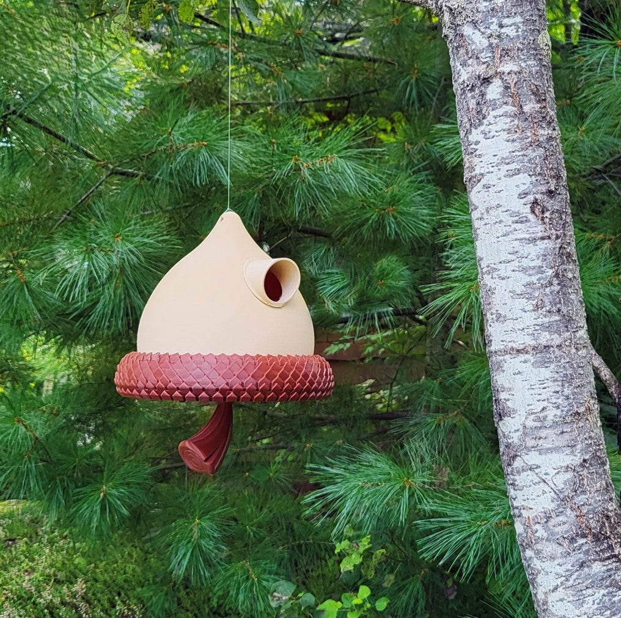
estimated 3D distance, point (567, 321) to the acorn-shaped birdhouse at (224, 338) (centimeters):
29.9
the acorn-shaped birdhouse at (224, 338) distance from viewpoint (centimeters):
94.8
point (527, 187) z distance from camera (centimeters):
87.5
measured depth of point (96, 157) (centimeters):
132.7
